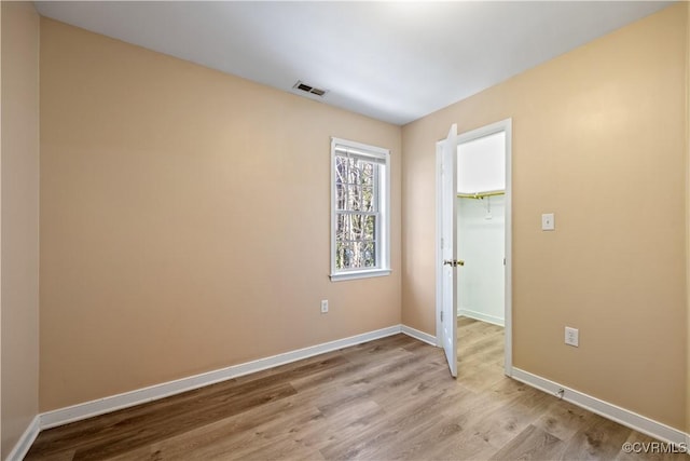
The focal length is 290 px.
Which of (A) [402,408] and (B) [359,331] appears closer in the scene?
(A) [402,408]

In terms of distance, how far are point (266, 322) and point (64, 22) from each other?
246 centimetres

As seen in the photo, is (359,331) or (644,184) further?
(359,331)

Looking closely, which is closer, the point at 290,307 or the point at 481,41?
the point at 481,41

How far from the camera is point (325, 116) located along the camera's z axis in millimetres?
2881

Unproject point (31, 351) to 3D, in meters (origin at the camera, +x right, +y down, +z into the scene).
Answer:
(-1.78, 0.69, 1.64)

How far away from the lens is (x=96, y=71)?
73.7 inches

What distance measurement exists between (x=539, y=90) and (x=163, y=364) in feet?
11.4

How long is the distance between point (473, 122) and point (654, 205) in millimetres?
1450

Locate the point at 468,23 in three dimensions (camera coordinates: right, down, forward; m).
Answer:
(0.76, -1.28, 1.78)

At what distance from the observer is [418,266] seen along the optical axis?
329cm

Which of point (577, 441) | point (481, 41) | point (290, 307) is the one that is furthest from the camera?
point (290, 307)

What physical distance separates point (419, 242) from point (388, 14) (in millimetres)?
2193

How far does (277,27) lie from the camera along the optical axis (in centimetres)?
183

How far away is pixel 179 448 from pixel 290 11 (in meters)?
2.56

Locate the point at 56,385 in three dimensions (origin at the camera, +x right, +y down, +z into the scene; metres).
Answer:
(-1.76, 0.95, 1.76)

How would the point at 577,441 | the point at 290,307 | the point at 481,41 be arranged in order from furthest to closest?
the point at 290,307
the point at 481,41
the point at 577,441

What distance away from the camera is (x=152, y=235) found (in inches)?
80.4

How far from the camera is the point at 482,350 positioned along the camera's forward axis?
291 cm

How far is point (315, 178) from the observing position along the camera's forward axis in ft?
9.26

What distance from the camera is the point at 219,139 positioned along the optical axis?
231cm

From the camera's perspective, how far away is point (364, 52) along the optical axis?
207 cm

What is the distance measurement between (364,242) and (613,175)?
7.12 ft
